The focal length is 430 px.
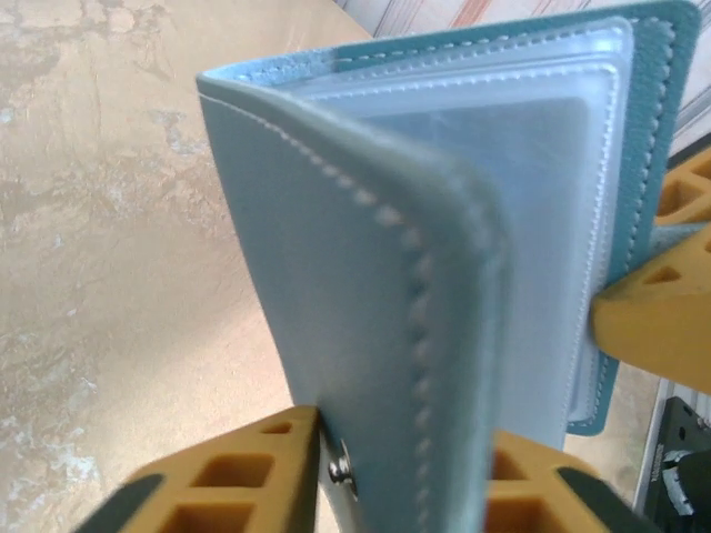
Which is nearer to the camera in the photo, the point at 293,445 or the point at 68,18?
the point at 293,445

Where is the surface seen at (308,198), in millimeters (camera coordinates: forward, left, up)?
(60, 6, 9)

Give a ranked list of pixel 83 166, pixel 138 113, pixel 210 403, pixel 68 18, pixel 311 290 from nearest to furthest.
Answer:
pixel 311 290 < pixel 210 403 < pixel 83 166 < pixel 138 113 < pixel 68 18

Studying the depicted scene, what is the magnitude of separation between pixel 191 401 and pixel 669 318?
248 mm

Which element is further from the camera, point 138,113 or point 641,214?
point 138,113

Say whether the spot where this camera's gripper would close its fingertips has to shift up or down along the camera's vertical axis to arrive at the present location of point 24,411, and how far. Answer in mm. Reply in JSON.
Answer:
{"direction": "down", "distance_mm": 43}

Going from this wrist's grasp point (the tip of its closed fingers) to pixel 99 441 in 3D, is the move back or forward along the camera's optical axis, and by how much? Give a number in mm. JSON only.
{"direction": "forward", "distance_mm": 136}

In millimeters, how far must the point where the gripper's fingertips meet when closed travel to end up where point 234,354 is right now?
210

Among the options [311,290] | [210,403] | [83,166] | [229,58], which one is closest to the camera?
[311,290]

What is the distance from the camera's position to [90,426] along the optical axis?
0.23m

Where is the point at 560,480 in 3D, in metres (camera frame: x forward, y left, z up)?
(0.060, -0.029, -0.030)

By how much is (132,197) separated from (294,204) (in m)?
0.30

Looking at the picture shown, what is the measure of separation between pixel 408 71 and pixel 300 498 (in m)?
0.08

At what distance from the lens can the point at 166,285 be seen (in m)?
0.29

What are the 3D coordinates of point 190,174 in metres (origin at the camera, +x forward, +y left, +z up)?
(0.354, 0.132, 0.073)

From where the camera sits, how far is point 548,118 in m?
0.08

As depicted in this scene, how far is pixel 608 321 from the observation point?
3.70 inches

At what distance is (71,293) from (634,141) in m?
0.29

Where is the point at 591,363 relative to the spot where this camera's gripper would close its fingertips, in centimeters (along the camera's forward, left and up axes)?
(1.9, -6.2, 0.8)

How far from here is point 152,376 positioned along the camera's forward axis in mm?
259

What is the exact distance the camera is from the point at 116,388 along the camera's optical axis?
0.25 metres

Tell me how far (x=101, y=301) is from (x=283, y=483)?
256 millimetres

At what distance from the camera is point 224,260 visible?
12.73 inches

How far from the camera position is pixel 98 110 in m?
0.35

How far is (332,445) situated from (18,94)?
1.267ft

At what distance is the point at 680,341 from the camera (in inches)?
3.37

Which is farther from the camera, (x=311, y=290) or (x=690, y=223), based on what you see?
(x=690, y=223)
